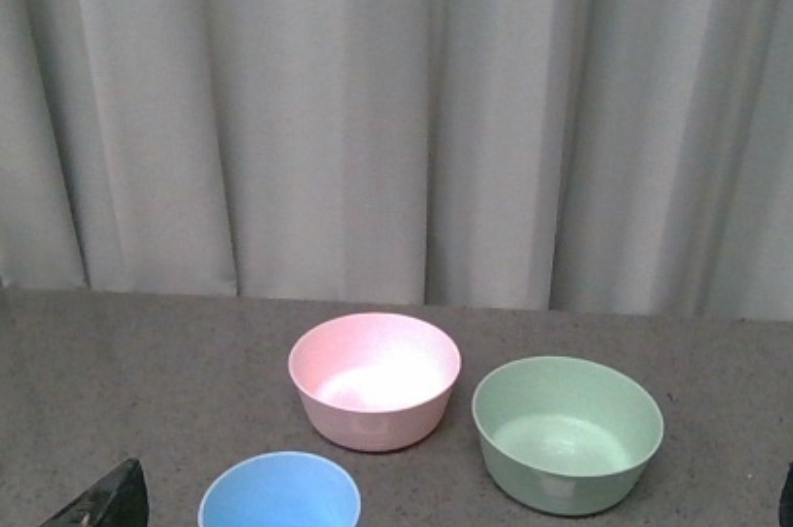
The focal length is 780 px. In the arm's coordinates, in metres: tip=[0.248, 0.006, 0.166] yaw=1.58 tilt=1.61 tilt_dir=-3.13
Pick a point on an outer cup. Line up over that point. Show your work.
Outer cup: pixel (278, 516)
Going straight down, the gripper lands: below the picture
Gap right in the picture ≈ -0.073 m
Gap up in the picture ≈ 0.233 m
Picture right, in the arm's axes = (cos(yaw), sin(yaw)) = (cos(1.58), sin(1.58)) = (-0.009, 1.000)
Picture up, in the arm's axes = (-sin(yaw), cos(yaw)) = (-1.000, -0.009)
Move = gap right × picture right + gap up × picture up = -0.073 × (-0.009, 1.000) + 0.233 × (-1.000, -0.009) = (-0.232, -0.075) m
New position = tip + move = (0.248, 0.006) + (-0.232, -0.075) = (0.016, -0.069) m
Distance to move = √((-0.232)² + (-0.075)²) = 0.244 m
Lined up before the move (within 0.02 m)? 0.244 ≥ 0.02, so no
